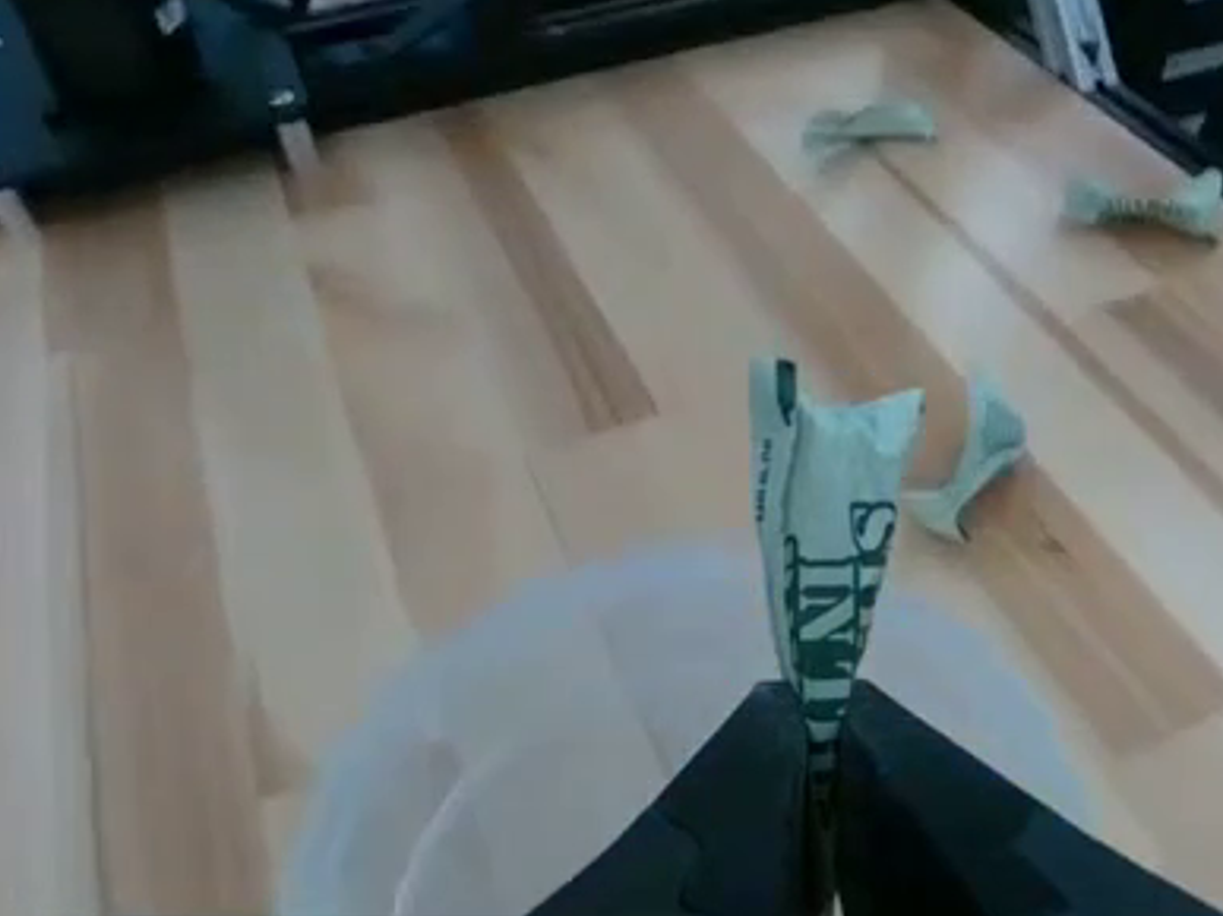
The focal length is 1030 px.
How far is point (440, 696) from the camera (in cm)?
15.4
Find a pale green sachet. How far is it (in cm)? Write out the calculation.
Location: (1098, 206)
Opposite edges: (1066, 203), (1218, 203)
Size in pixels = 1218 - 1066 = 152 px
True size ≈ 5.2 cm
Distance = focal length * true size / size in pixels = 1030 * 5.2 / 152 = 35.2 cm
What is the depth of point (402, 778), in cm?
14.7
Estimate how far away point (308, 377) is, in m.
0.326
